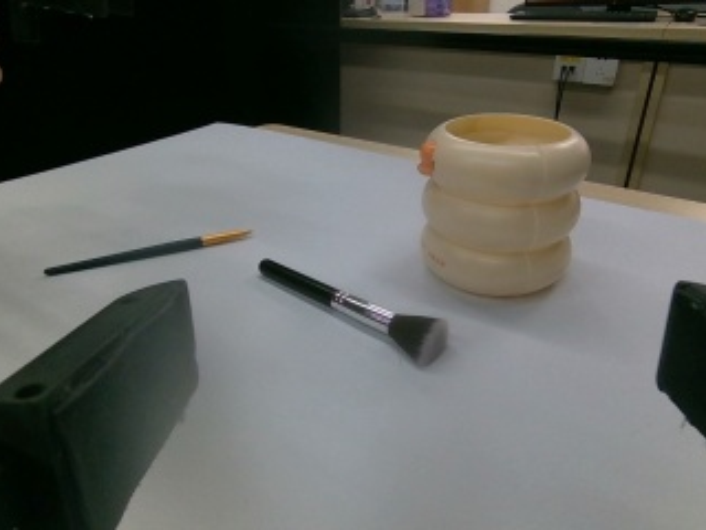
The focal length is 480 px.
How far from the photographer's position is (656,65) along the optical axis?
1248mm

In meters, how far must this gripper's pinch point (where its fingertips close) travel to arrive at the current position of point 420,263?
0.24

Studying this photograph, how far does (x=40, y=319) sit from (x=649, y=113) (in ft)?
4.92

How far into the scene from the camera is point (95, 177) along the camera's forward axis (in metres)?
0.54

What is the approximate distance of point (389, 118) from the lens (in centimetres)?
178.7

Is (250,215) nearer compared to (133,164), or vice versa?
(250,215)

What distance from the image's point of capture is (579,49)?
100.1cm

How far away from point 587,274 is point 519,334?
0.09 meters

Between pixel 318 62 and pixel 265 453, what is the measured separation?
4.479 ft

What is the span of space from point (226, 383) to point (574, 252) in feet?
0.86

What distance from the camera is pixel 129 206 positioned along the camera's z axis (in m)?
0.46

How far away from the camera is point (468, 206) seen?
0.924ft

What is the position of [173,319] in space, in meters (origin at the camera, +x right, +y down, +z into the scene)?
(-0.028, 0.008, 0.076)

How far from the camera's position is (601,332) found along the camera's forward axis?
10.66 inches

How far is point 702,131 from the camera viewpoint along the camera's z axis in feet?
4.06

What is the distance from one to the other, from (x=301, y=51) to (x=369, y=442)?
53.74 inches

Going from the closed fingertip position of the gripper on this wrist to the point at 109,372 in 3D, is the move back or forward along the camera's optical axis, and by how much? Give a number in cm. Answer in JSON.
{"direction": "back", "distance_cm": 5.0}

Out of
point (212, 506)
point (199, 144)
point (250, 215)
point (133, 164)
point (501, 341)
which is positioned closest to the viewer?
point (212, 506)

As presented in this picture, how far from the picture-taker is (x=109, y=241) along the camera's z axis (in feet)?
1.32

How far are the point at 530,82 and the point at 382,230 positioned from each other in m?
1.27

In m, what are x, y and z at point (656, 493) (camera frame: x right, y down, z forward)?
(0.121, 0.092, 0.183)

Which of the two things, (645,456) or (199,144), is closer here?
(645,456)

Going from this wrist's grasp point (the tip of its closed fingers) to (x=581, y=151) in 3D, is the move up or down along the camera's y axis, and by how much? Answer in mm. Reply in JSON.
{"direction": "up", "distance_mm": 73}

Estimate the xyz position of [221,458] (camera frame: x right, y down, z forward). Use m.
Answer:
(-0.057, 0.085, 0.214)

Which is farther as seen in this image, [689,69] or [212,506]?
[689,69]

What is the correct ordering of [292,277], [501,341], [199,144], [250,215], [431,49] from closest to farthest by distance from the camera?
[501,341] → [292,277] → [250,215] → [199,144] → [431,49]

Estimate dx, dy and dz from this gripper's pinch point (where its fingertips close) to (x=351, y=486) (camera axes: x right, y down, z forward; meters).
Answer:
(-0.016, 0.085, 0.086)
